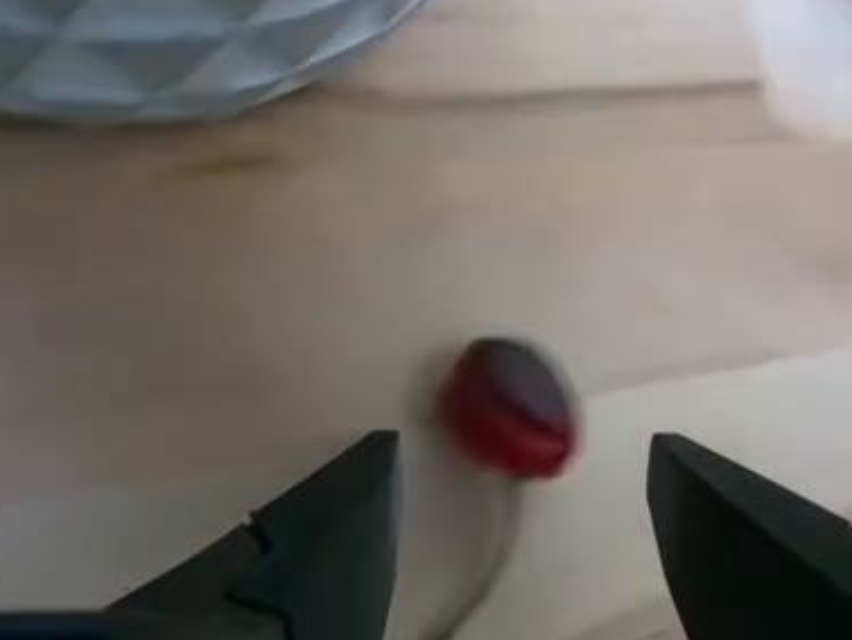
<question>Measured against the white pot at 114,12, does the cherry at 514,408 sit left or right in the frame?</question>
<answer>Right.</answer>
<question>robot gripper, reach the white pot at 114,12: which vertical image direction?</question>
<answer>Up.</answer>
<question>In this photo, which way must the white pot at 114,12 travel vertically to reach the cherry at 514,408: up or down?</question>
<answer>Down.</answer>
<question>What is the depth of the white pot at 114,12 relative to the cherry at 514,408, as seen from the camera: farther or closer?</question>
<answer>Closer.</answer>
